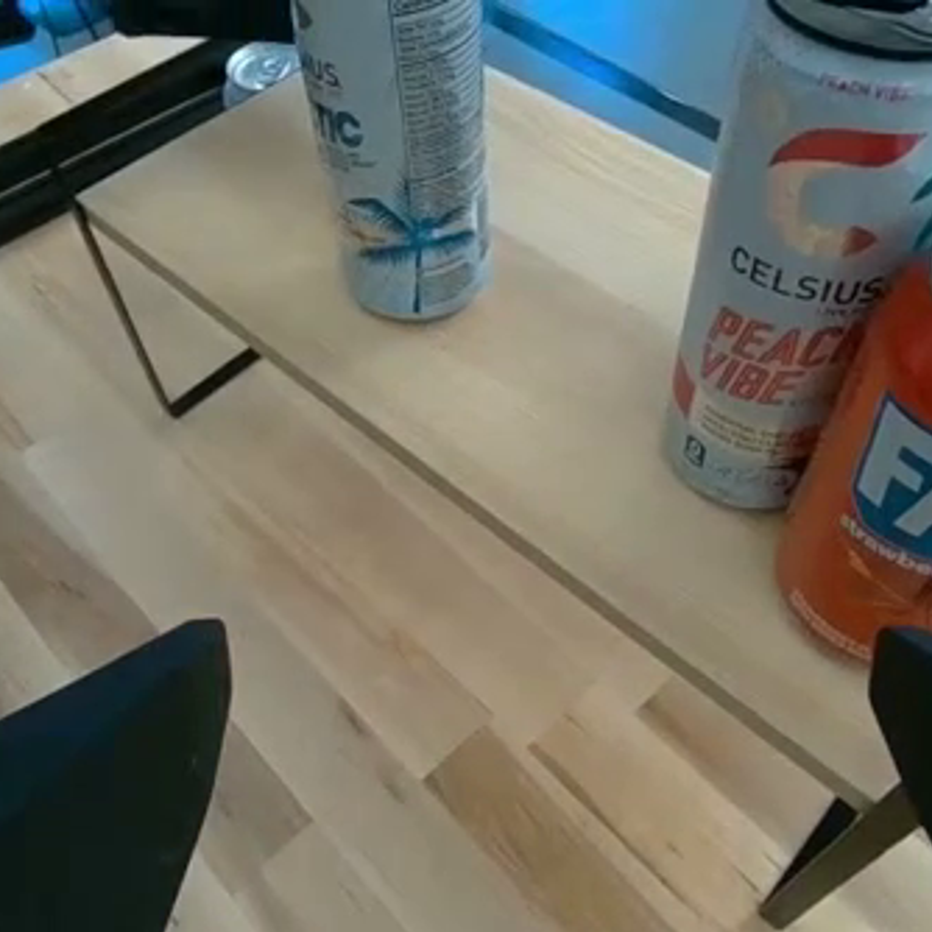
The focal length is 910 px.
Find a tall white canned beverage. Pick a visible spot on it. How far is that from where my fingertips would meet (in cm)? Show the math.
Where the fingertips would meet: pixel (577, 656), depth: about 10.9 cm
Tall white canned beverage: pixel (394, 51), depth: about 26.2 cm
Ahead = object depth - fingertip depth = 26.2 - 10.9 = 15.3 cm
Right of the fingertips: about -3.8 cm
Down from the fingertips: about -14.9 cm
Distance = sqrt(ahead^2 + right^2 + down^2) = sqrt(15.3^2 + (-3.8)^2 + (-14.9)^2) = 21.7 cm
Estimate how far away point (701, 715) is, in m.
0.41
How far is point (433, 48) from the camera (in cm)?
26.4
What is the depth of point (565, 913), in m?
0.36
